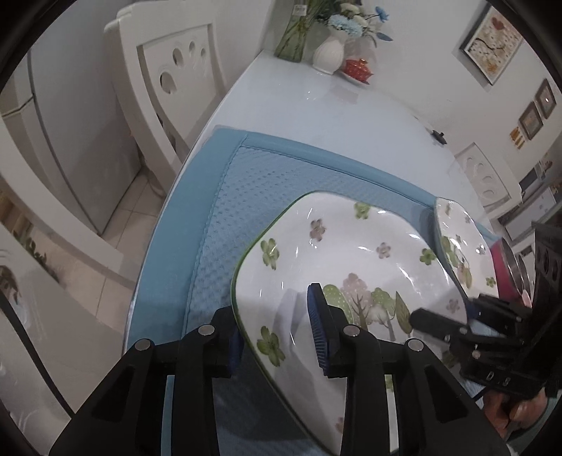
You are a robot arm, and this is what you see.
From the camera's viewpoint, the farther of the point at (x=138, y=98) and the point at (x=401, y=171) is the point at (x=401, y=171).
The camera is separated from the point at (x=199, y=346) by 6.7 centimetres.
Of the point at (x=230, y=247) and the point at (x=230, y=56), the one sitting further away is the point at (x=230, y=56).
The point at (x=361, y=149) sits 30.2 centimetres from the camera.
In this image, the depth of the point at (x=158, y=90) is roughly 20.8 centimetres.
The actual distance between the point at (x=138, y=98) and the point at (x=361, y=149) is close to 31.7 centimetres.
